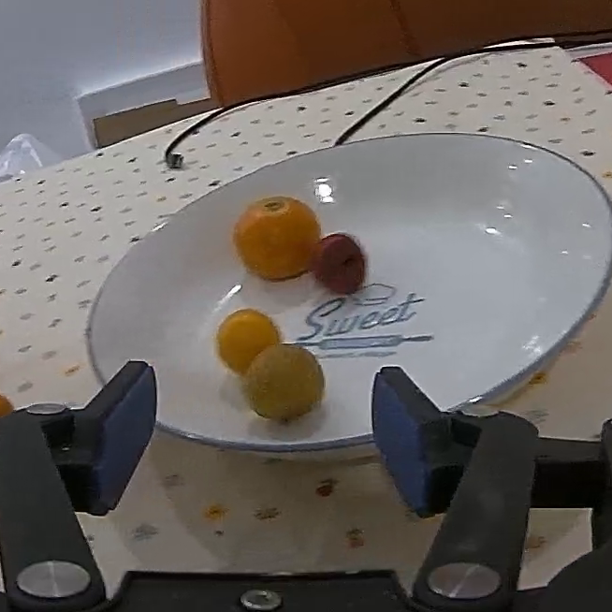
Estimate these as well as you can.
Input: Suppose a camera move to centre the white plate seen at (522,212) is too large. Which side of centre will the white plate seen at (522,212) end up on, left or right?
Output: left
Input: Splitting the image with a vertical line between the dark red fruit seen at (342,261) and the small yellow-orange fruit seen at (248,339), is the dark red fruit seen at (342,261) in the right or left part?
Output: right
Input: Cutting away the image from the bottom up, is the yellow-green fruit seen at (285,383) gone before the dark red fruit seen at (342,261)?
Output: yes
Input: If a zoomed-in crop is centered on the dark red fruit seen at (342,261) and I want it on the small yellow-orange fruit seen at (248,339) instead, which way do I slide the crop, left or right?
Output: left
